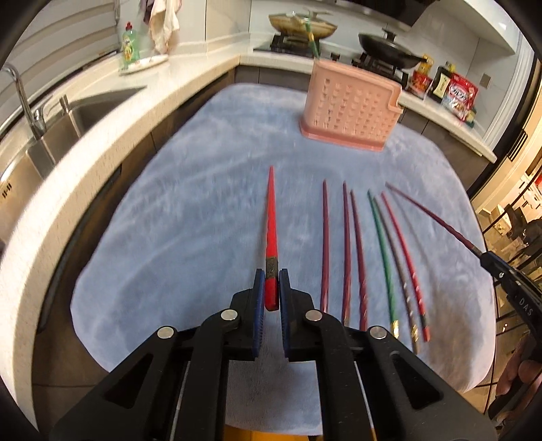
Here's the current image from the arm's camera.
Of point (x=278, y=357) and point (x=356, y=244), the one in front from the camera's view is point (x=278, y=357).
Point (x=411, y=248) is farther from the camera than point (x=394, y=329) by 7.1 cm.
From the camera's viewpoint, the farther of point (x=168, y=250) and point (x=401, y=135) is point (x=401, y=135).
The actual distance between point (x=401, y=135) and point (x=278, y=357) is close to 58.6 cm.
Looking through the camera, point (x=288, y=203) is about 27.3 cm away.
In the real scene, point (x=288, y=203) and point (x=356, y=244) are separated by 10.3 cm, point to point.
